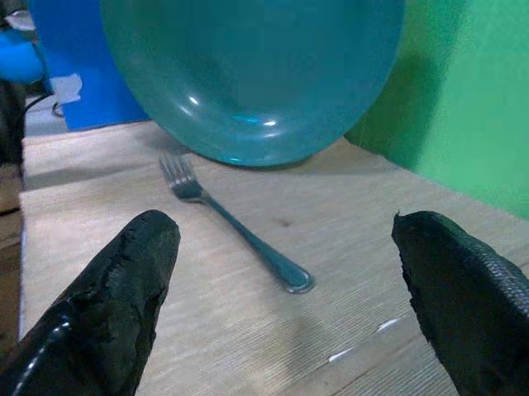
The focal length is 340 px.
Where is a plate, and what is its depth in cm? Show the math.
Pixel: (258, 82)
Opposite edges: (126, 83), (384, 83)
Size in the image = 384 - 126 = 258 px
Actual size ~ 22.7 cm
Distance from the camera = focal length * actual size / size in the image = 340 * 22.7 / 258 = 29.9 cm
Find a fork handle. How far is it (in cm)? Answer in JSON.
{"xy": [291, 275], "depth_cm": 20.1}
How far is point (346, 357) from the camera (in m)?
0.159
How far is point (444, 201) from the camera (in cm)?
27.2
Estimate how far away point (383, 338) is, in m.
0.167
